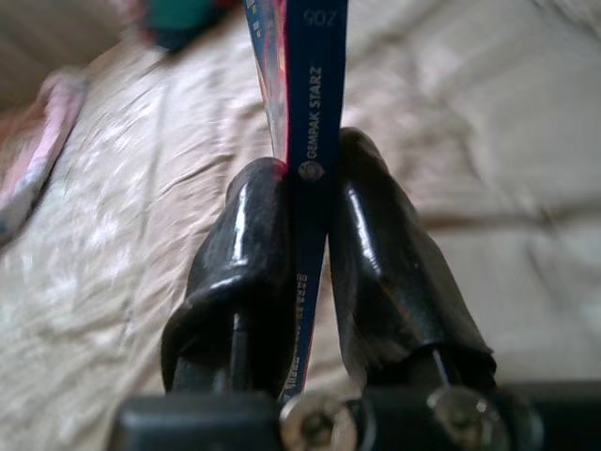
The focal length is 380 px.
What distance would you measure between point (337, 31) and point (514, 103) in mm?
359

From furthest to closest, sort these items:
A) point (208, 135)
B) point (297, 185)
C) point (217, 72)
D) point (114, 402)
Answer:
point (217, 72) > point (208, 135) > point (114, 402) > point (297, 185)

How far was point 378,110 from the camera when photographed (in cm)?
44.2

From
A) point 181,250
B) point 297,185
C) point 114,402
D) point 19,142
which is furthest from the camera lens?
point 19,142

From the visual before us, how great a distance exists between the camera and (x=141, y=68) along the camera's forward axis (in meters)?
1.01

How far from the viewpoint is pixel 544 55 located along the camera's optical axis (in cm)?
35.9

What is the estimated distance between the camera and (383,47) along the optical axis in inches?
19.98

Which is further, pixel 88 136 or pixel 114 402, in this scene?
pixel 88 136

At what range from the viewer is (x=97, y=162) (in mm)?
808

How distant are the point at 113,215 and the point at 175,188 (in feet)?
0.47

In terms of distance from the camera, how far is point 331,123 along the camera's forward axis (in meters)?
0.07

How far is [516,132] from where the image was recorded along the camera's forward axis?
33.0 centimetres

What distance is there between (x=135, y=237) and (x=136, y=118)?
38.6 centimetres

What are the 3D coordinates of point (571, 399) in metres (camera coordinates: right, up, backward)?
(0.040, -0.026, -0.054)

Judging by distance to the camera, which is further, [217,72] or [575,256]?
[217,72]

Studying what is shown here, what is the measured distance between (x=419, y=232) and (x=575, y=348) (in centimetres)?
21.7

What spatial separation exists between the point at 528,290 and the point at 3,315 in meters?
0.76

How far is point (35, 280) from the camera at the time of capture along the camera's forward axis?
0.64 metres

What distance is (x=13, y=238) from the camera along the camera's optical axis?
30.95 inches

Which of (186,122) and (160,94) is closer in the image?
(186,122)

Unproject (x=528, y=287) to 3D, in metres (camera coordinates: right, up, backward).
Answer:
(0.156, -0.043, -0.249)

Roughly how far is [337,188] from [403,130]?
356mm

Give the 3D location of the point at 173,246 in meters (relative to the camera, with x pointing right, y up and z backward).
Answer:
(-0.165, -0.032, -0.495)
